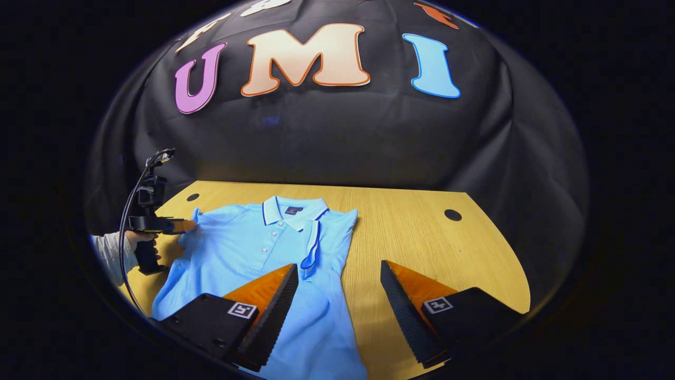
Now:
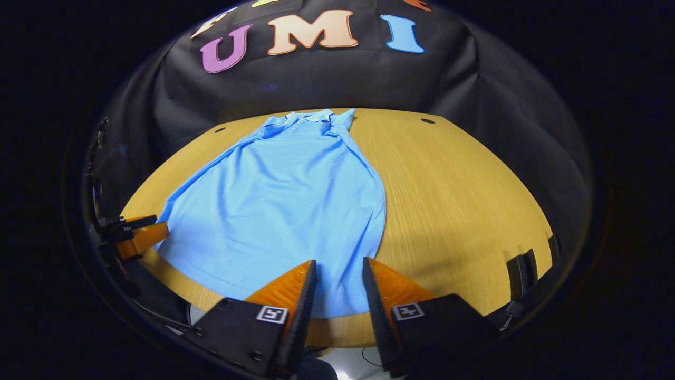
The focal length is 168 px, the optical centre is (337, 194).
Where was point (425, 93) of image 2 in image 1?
[455, 161]
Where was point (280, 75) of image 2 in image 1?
[260, 130]
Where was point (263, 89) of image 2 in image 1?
[240, 148]
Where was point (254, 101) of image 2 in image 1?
[231, 162]
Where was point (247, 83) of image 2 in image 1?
[221, 136]
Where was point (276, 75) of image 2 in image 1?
[255, 130]
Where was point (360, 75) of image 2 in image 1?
[373, 137]
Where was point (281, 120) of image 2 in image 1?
[256, 211]
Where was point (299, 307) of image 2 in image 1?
on the gripper
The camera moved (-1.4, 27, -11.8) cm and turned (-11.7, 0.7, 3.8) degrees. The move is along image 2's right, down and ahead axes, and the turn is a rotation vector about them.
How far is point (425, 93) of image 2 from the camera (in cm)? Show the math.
In image 1: (455, 161)
Lens distortion: too large to triangulate
Depth by eye ≈ 55.3 cm
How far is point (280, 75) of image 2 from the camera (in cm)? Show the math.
In image 1: (260, 130)
Lens distortion: too large to triangulate
Depth by eye ≈ 48.9 cm
